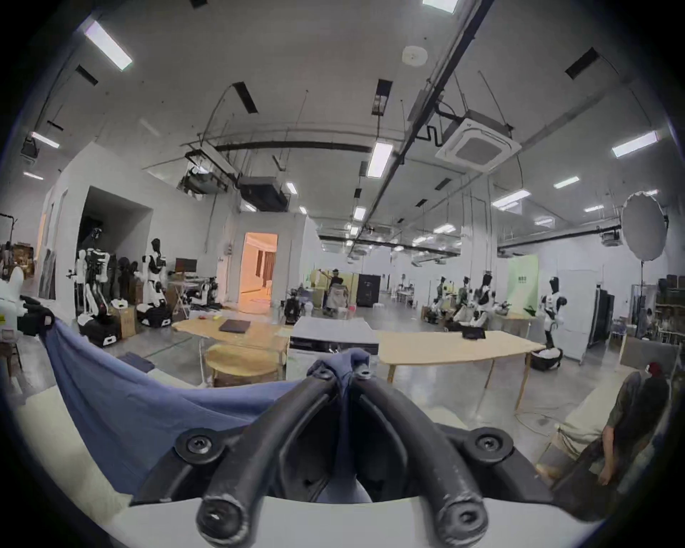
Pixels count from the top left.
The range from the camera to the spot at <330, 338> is 47.7 in.
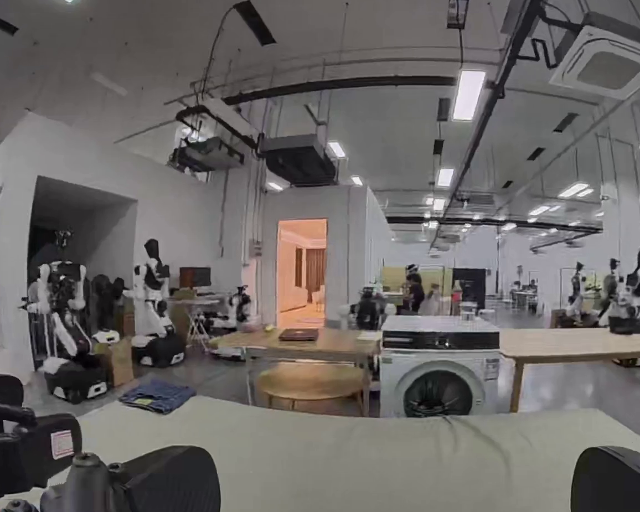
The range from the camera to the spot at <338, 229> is 259.2 in.
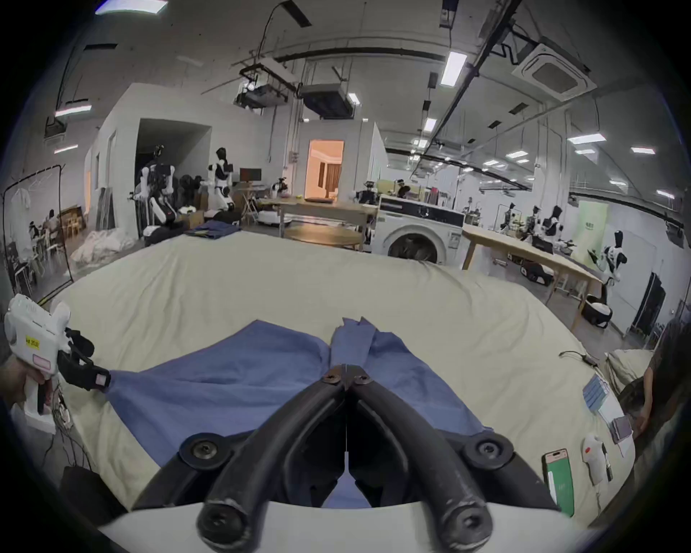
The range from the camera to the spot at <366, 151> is 208.7 in.
